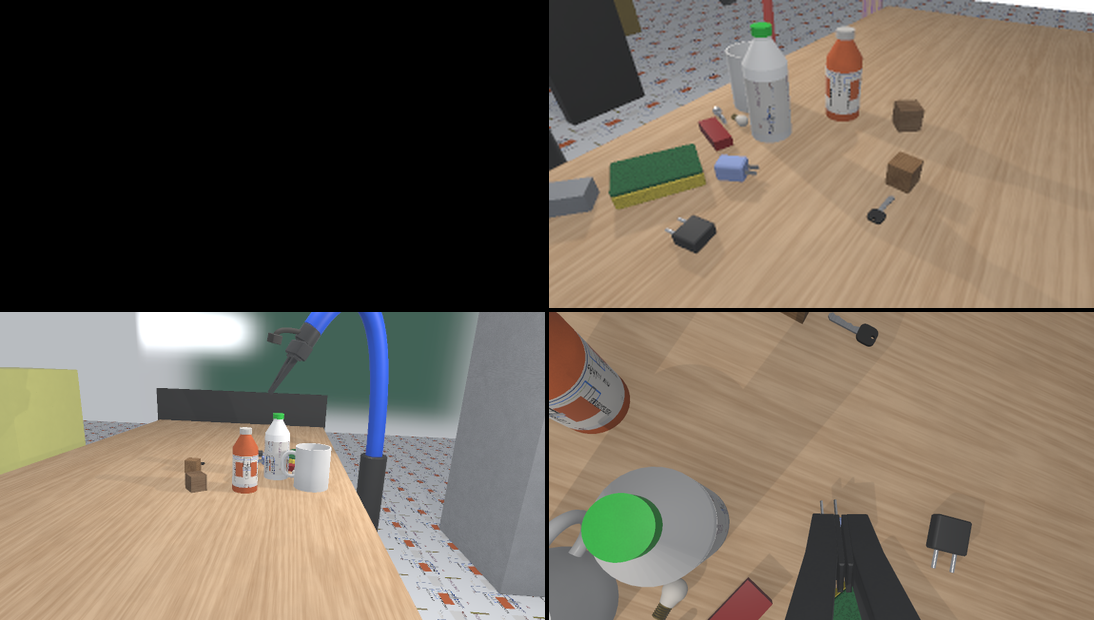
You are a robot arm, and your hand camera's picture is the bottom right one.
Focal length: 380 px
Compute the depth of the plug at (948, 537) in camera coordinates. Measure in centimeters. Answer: 35.6 cm.
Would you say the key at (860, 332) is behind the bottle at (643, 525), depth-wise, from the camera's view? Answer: Yes.
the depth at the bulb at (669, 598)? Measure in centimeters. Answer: 30.9 cm.
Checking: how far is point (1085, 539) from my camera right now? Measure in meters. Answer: 0.399 m.
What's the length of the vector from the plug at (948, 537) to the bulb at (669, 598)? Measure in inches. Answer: 9.8 in.
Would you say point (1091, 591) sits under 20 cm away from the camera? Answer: No.
